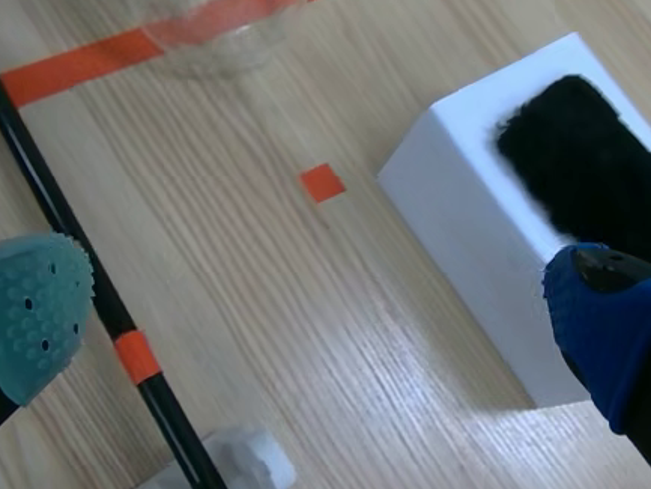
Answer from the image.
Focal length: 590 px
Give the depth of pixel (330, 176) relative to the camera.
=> 32.7 cm
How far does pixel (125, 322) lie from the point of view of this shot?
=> 25.0 cm
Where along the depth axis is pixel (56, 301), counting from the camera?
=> 10.6 cm
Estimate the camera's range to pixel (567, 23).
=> 41.9 cm
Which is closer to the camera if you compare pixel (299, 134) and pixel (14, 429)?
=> pixel (14, 429)
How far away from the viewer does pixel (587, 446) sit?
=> 31.2 cm
